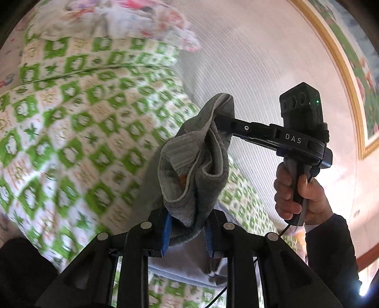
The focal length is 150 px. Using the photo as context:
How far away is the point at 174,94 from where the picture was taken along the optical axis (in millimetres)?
384

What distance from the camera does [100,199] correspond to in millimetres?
170

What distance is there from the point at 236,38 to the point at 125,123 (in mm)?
499

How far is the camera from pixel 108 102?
23.0cm

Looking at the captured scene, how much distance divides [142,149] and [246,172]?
50.0 centimetres

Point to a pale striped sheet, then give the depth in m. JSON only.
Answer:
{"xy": [249, 78], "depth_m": 0.435}

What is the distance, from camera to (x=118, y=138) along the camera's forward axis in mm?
230

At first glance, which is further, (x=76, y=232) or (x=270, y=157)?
(x=270, y=157)

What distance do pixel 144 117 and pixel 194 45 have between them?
0.280m

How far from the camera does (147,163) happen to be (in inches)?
10.30

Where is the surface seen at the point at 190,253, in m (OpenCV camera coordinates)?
(0.006, 0.164, 0.219)

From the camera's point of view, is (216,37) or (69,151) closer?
(69,151)

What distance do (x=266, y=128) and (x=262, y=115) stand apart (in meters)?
0.416

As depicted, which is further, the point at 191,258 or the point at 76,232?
the point at 191,258

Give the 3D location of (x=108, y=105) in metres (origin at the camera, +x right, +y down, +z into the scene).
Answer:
(-0.148, -0.101, 0.228)

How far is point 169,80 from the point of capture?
389mm

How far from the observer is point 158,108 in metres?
0.330

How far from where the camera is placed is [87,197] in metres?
0.153
